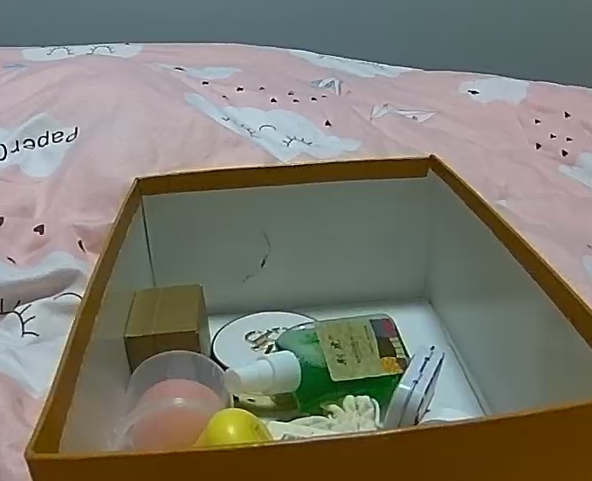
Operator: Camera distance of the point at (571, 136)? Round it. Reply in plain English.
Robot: The point at (571, 136) lies at roughly 105 cm from the camera.
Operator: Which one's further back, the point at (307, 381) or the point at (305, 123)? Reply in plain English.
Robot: Of the point at (307, 381) and the point at (305, 123), the more distant from the viewpoint is the point at (305, 123).
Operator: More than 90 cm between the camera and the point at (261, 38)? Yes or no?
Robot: Yes
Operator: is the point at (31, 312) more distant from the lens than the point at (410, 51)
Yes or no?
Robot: No
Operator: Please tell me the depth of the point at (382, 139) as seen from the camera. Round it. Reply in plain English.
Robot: Looking through the camera, the point at (382, 139) is about 96 cm away.
